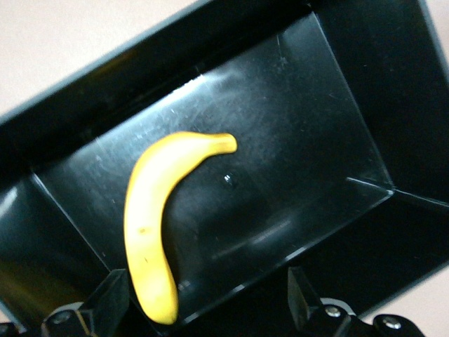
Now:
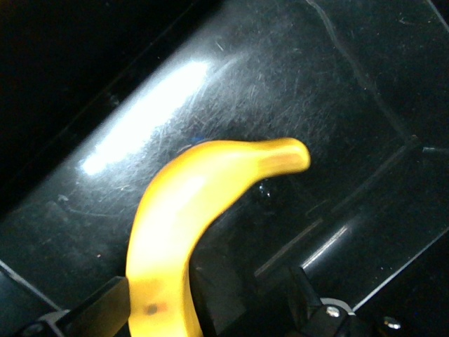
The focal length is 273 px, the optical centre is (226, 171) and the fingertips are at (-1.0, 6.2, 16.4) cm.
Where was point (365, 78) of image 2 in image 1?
[303, 124]
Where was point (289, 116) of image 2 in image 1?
[253, 137]
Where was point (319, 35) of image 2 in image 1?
[280, 92]
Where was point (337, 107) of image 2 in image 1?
[283, 138]
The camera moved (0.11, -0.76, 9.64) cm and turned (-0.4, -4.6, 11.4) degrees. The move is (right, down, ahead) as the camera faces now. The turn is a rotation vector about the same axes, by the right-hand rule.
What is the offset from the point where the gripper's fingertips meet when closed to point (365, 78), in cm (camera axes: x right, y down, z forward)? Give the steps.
In image 1: (303, 124)
Lens distortion: small
Corrected for the turn = (303, 124) rotated by (0.4, 4.6, -11.4) degrees = (316, 104)
Parallax in x = 316 - 365 = -49 px
Pixels from centre = 316 - 226 = 90 px
Depth = (focal length · move right - pixels from centre · move ahead) / parallax = (273 · 0.11 - 90 · 9.64) / (-49) = (30.03 - 867.6) / (-49) = -837.57 / (-49) = 17.1 cm
Right of the camera = (x - centre x) · depth / focal length = (365 - 226) · 17.1 / 273 = 8.7 cm
Down from the camera = (y - centre y) · depth / focal length = (78 - 171) · 17.1 / 273 = -5.8 cm
From the fingertips = (right, down, depth) - fingertips = (8.7, -5.8, 17.1) - (-1.0, 6.2, 16.4) = (9.7, -12.0, 0.7) cm
Between the fingers? no
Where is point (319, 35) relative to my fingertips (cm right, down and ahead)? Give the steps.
In image 1: (280, 92)
Lens distortion: small
Corrected for the turn = (280, 92) rotated by (0.4, 4.6, -11.4) degrees = (286, 77)
Parallax in y = 77 - 35 = 42 px
Pixels from centre = 77 - 171 = -94 px
Depth = (focal length · move down - pixels from centre · move ahead) / parallax = (273 · (-0.76) - (-94) · 9.64) / 42 = (-207.48 - (-906.16)) / 42 = 698.68 / 42 = 16.6 cm
Right of the camera = (x - centre x) · depth / focal length = (319 - 226) · 16.6 / 273 = 5.7 cm
Down from the camera = (y - centre y) · depth / focal length = (35 - 171) · 16.6 / 273 = -8.3 cm
From the fingertips = (right, down, depth) - fingertips = (5.7, -8.3, 16.6) - (-1.0, 6.2, 16.4) = (6.7, -14.5, 0.2) cm
Between the fingers? no
